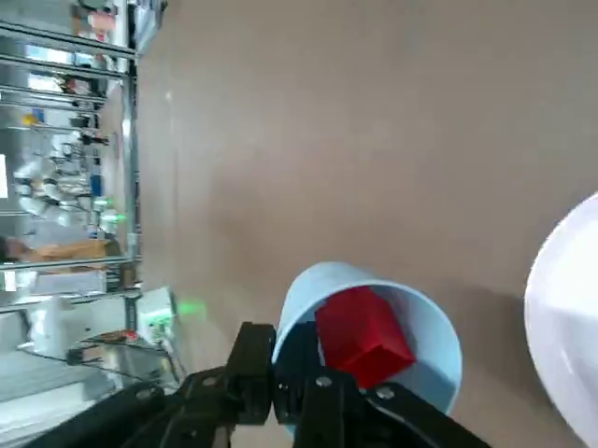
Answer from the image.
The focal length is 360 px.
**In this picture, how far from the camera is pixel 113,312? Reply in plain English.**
Approximately 108.1 centimetres.

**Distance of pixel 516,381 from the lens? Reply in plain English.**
Close to 25.8 centimetres.

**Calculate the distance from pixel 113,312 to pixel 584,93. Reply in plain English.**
Around 118.4 centimetres.

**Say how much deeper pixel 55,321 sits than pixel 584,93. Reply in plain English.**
Estimated 74.2 centimetres.

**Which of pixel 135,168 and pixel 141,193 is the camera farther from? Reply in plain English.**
Pixel 135,168, it's more distant.

